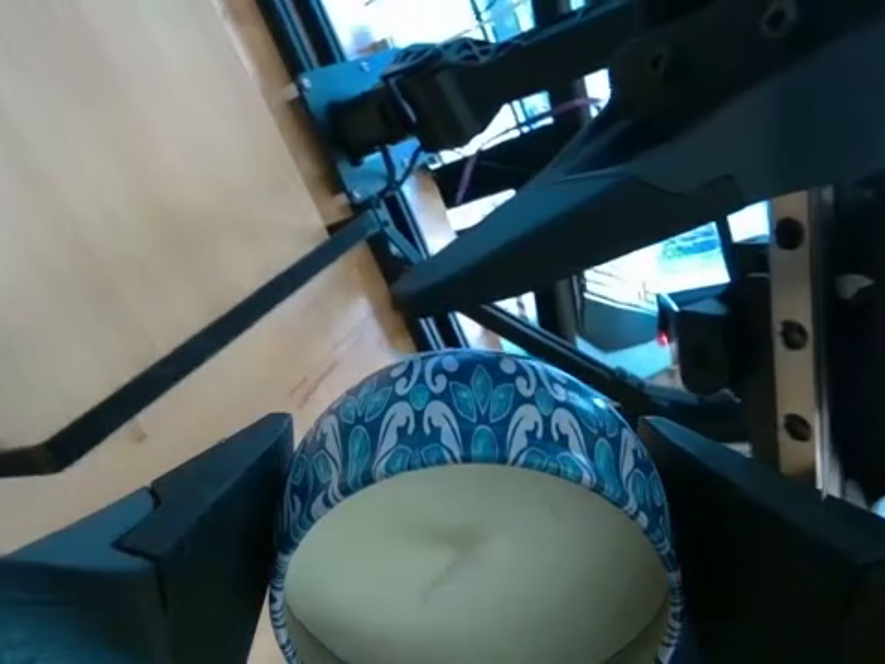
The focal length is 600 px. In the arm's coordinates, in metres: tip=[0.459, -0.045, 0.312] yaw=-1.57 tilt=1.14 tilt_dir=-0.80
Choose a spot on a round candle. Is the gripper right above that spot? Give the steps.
Round candle: pixel (478, 526)
Going straight down, the gripper lands at: (31, 484)
Error right in the image ≈ -0.014 m (as if seen from straight overhead; perspective puts the point's pixel right of the landing spot)
Error up in the image ≈ -0.016 m
Image right, in the arm's axes = (cos(yaw), sin(yaw)) = (cos(-1.57), sin(-1.57)) = (0.001, -1.000)
Image up, in the arm's axes = (-sin(yaw), cos(yaw)) = (1.000, 0.001)
Move = error right · image right + error up · image up = -0.014 · (0.001, -1.000) + (-0.016) · (1.000, 0.001) = (-0.016, 0.014) m
Target = tip + move = (0.459, -0.045) + (-0.016, 0.014) = (0.443, -0.031) m
Distance to move = √((-0.016)² + 0.014²) = 0.021 m
Lined up (within 0.02 m)? 0.021 ≥ 0.02, so no
